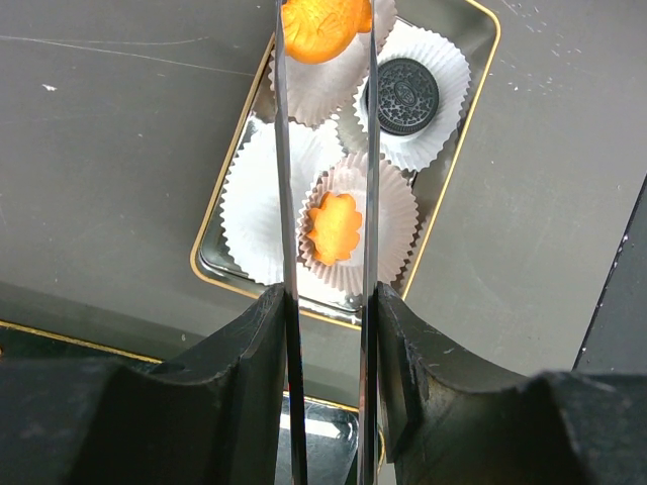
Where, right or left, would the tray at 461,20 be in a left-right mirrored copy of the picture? left
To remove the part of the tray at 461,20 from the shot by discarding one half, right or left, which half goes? right
